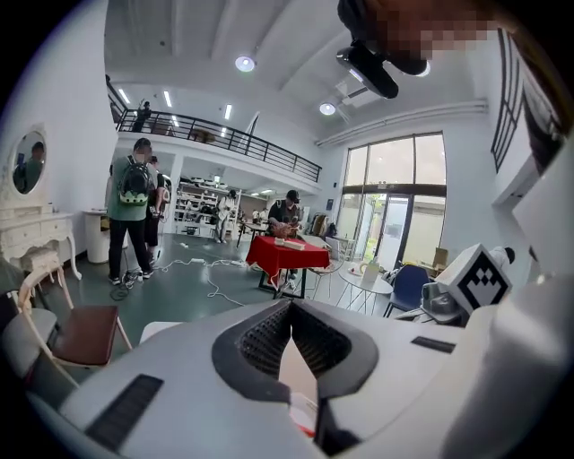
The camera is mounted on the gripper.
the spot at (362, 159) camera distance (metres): 3.57
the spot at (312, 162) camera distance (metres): 4.33
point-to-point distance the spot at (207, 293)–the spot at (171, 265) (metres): 0.83
